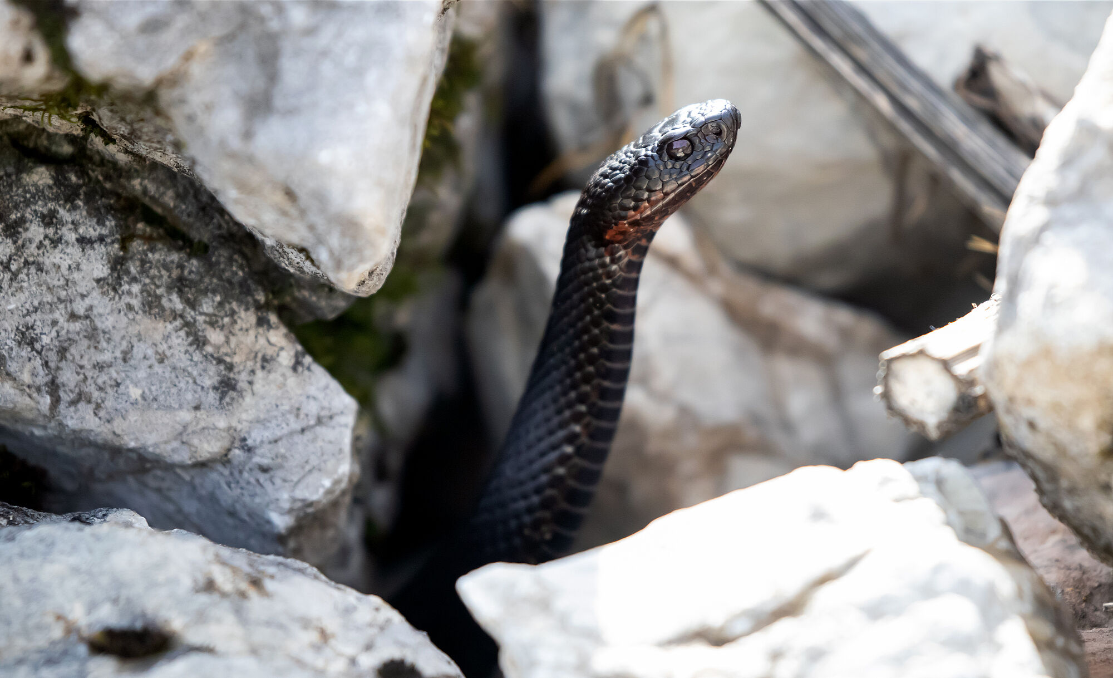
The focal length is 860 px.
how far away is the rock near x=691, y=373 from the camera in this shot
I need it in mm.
149

